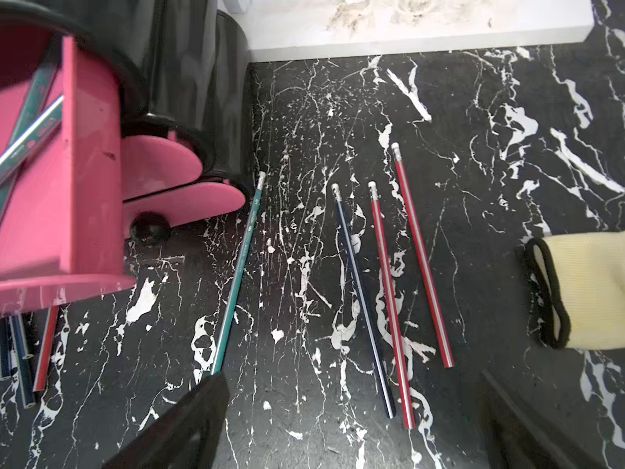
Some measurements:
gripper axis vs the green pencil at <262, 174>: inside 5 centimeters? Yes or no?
No.

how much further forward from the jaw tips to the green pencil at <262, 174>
Approx. 21.1 centimeters.

